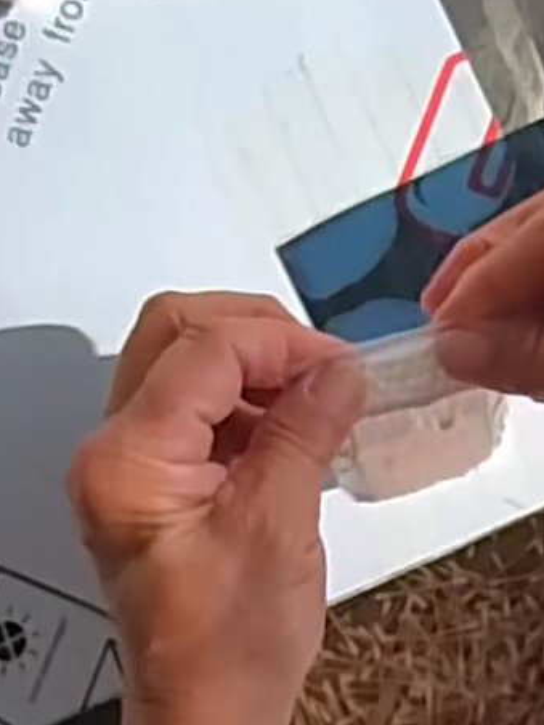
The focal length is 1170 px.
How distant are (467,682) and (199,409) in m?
0.568

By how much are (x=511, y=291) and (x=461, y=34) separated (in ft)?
0.525

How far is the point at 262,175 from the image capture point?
43.5 centimetres

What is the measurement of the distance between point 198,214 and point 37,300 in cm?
6.9

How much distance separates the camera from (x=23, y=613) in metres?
0.429

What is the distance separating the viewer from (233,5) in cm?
44.7

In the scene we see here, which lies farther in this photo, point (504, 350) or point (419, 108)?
point (419, 108)

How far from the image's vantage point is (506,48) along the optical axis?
0.422m

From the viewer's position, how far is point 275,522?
0.285 metres

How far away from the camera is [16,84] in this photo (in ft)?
1.508

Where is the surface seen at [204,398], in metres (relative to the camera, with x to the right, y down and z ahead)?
(-0.017, 0.009, 0.294)

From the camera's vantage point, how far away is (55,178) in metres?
0.452

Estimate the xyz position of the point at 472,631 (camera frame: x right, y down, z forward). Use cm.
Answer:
(14.1, 18.9, 80.6)

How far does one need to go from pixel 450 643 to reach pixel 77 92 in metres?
0.504

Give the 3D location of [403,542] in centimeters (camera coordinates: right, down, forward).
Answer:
(4.6, 6.3, 40.6)

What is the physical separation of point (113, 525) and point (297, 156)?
19.6cm

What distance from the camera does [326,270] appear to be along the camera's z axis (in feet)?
1.391

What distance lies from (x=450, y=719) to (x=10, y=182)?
20.28 inches

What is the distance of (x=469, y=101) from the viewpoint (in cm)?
42.1
